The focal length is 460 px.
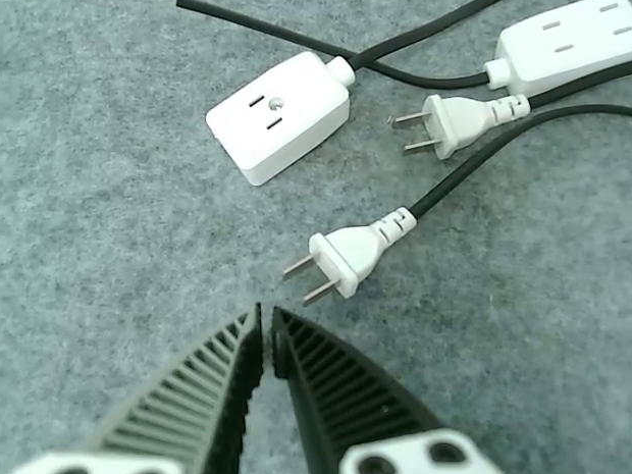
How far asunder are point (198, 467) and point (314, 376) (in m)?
0.031

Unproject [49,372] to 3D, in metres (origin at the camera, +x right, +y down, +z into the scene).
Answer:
(-0.082, 0.042, 0.142)

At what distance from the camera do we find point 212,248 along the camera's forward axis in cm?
15.3

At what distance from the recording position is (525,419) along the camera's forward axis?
0.474 ft

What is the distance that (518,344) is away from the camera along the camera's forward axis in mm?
150

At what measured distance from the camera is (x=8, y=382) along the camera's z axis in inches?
5.55

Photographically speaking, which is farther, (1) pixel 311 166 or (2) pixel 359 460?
(1) pixel 311 166

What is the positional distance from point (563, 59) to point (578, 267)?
0.070 m

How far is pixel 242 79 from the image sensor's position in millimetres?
169

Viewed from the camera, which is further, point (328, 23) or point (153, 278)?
point (328, 23)

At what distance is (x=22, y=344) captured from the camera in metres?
0.144

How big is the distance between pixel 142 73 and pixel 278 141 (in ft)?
0.206

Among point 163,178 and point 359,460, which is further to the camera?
point 163,178

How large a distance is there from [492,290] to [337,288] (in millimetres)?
51

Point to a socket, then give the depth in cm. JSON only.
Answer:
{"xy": [280, 115], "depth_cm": 15.0}

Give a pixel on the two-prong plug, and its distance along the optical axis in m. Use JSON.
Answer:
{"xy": [346, 258], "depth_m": 0.142}

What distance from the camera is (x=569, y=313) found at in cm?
15.3

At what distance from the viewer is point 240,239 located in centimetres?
15.4

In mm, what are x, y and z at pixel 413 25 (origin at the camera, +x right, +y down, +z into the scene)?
(37, -81, 179)
